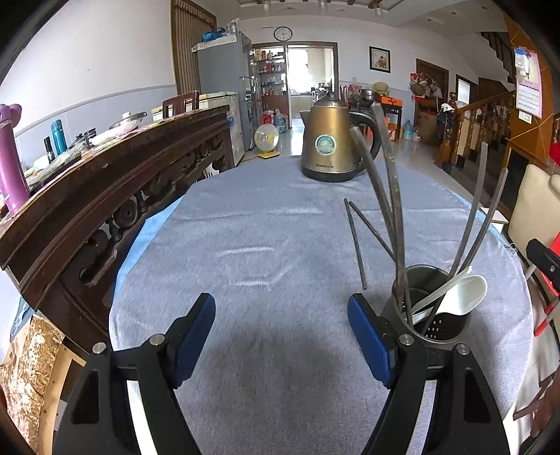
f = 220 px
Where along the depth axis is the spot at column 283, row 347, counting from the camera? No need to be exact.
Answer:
0.22 m
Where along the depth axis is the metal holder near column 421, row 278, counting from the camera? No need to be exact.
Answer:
0.17 m
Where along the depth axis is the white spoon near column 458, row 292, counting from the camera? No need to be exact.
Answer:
0.13 m
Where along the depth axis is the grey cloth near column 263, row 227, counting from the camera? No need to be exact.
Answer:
0.39 m
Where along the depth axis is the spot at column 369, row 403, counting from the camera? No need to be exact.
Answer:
0.16 m
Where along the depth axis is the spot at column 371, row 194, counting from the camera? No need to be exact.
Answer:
0.48 m
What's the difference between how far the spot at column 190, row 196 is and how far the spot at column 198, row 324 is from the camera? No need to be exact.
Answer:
0.42 m
